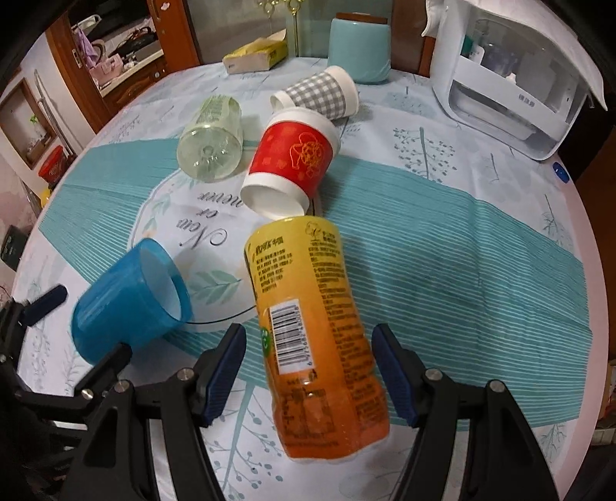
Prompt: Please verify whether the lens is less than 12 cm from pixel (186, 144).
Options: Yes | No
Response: No

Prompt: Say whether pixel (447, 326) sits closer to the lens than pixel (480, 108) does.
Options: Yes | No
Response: Yes

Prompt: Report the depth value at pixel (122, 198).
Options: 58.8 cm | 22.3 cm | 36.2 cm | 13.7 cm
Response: 22.3 cm

